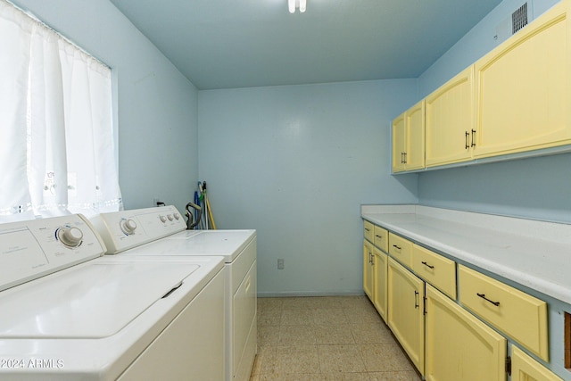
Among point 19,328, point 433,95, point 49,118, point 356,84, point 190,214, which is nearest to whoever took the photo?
point 19,328

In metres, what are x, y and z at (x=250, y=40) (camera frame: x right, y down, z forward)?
(-0.29, -1.21, 1.92)

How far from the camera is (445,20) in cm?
171

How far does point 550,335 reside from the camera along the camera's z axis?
28.6 inches

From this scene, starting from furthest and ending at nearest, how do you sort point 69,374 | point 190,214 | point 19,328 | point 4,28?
point 190,214
point 4,28
point 19,328
point 69,374

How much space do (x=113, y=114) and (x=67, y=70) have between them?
1.03ft

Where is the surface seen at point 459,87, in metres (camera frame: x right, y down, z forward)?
(1.12, -0.66, 1.52)

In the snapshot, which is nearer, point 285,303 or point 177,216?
point 177,216

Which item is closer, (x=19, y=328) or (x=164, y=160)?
(x=19, y=328)

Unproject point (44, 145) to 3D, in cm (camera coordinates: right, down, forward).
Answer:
(-113, -21, 111)

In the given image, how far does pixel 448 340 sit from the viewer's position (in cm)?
120

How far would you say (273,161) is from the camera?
8.98 ft

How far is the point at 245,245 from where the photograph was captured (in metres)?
1.41

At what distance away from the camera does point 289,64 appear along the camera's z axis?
227 cm

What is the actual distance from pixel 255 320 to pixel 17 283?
1.32 metres

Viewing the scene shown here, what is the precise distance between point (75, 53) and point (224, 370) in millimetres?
1812

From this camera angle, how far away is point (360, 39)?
1.91m

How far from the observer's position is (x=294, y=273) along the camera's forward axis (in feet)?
8.90

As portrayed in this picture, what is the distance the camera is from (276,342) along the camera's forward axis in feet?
6.21

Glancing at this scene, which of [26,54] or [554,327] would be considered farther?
[26,54]

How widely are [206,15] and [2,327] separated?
189 cm

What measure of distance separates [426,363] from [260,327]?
4.19ft

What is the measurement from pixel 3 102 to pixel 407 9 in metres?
2.24
